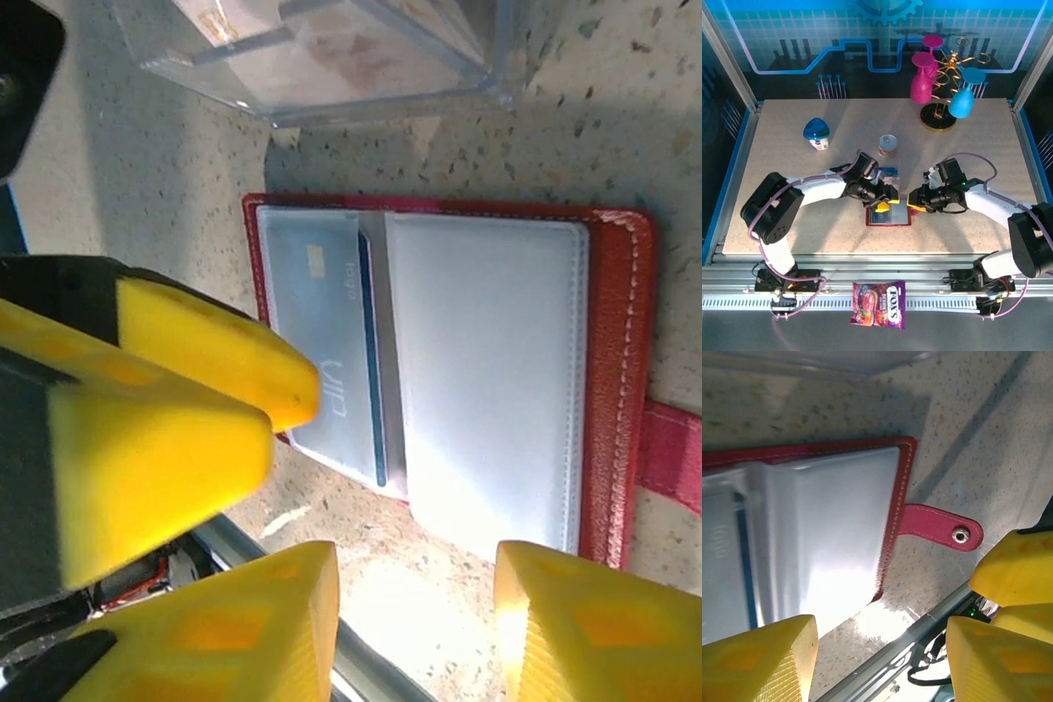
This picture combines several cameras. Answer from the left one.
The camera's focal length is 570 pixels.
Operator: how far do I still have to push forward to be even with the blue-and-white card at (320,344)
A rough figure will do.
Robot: The blue-and-white card at (320,344) lies ahead of the gripper tips, along the gripper axis, by 11cm.
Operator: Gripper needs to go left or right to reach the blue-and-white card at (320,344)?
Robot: From the hand's current position, the blue-and-white card at (320,344) is to the left.
